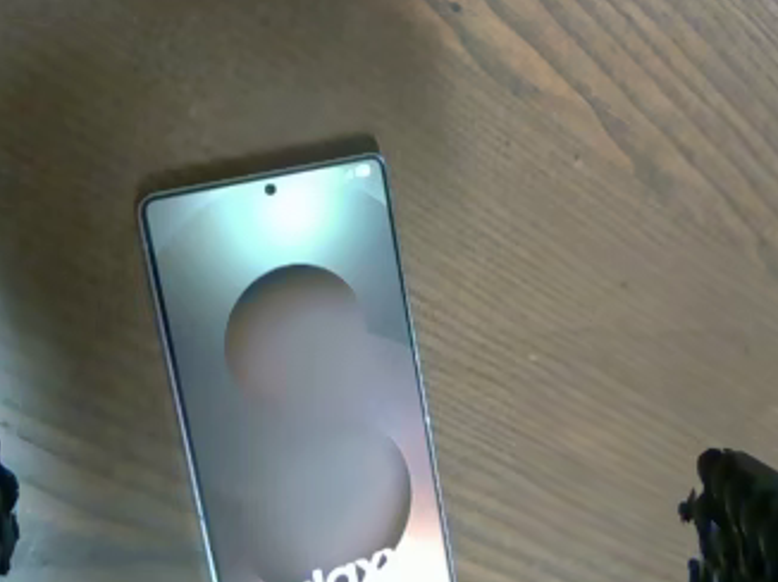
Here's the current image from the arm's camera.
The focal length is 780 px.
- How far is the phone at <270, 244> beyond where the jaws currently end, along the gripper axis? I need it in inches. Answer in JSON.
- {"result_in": 5.2}
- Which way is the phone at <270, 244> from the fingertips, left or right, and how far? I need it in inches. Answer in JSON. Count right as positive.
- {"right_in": -1.1}
